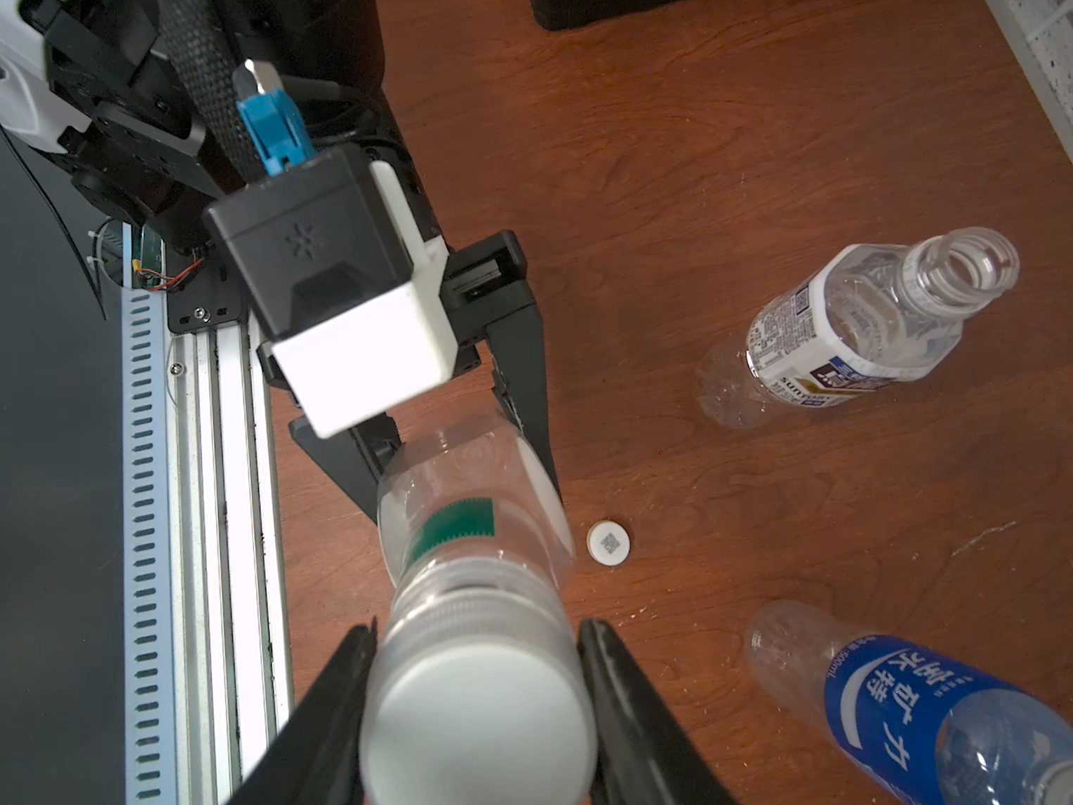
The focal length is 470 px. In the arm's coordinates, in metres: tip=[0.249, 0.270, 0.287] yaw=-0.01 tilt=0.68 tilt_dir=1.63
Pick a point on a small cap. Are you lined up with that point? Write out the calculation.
Small cap: pixel (611, 544)
Spot straight below the gripper: (485, 653)
Error right in the picture: about 0.080 m
Error up in the picture: about -0.006 m (measured in the arm's xy plane; from this camera angle, the point appears above the landing spot)
Picture right, in the arm's axes = (cos(yaw), sin(yaw)) = (cos(-0.01), sin(-0.01)) = (1.000, -0.010)
Picture up, in the arm's axes = (-sin(yaw), cos(yaw)) = (0.010, 1.000)
Move = error right * picture right + error up * picture up = 0.080 * (1.000, -0.010) + (-0.006) * (0.010, 1.000) = (0.080, -0.007) m
Goal = tip + move = (0.249, 0.270) + (0.080, -0.007) = (0.329, 0.263) m
Distance to move = sqrt(0.080^2 + (-0.007)^2) = 0.080 m
Lined up (within 0.02 m)? 0.080 >= 0.02, so no
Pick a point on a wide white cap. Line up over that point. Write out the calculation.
Wide white cap: pixel (480, 720)
Spot straight below the gripper: (485, 653)
Error right in the picture: about 0.000 m
Error up in the picture: about -0.004 m
Picture right, in the arm's axes = (cos(yaw), sin(yaw)) = (cos(-0.01), sin(-0.01)) = (1.000, -0.010)
Picture up, in the arm's axes = (-sin(yaw), cos(yaw)) = (0.010, 1.000)
Move = error right * picture right + error up * picture up = 0.000 * (1.000, -0.010) + (-0.004) * (0.010, 1.000) = (0.000, -0.004) m
Goal = tip + move = (0.249, 0.270) + (0.000, -0.004) = (0.249, 0.266) m
Distance to move = sqrt(0.000^2 + (-0.004)^2) = 0.004 m
Lined up to begin with (within 0.02 m)? 0.004 < 0.02, so yes
